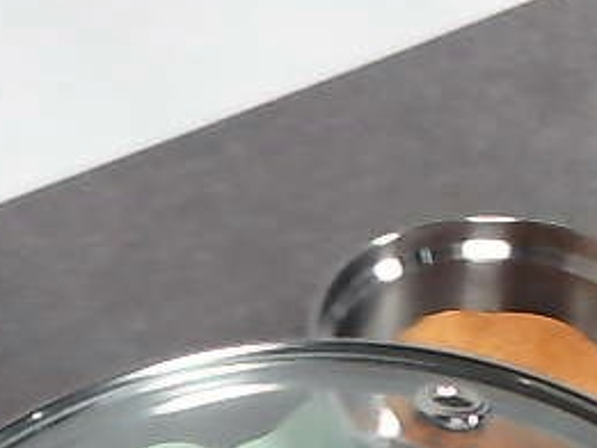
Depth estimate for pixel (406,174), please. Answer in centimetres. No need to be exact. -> 74 centimetres
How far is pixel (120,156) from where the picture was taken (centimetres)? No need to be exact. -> 77 centimetres
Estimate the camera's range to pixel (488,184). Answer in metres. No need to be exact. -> 0.73 metres
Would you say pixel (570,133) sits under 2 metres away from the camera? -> yep
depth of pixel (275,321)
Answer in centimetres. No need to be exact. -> 61 centimetres
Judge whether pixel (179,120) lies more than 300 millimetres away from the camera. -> yep
